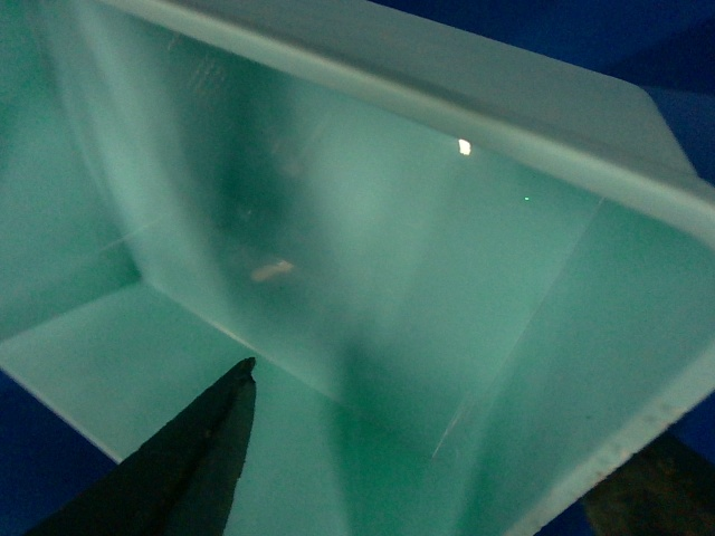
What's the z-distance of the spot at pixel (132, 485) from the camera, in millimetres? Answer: 64 mm
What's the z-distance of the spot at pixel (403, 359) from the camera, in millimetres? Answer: 245 mm
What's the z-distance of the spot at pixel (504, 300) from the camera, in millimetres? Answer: 205 mm
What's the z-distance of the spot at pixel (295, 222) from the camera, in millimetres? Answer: 241 mm
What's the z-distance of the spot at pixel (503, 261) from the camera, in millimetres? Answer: 195 mm
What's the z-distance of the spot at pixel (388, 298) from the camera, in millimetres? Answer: 234 mm
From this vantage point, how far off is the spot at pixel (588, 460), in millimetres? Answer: 76 mm
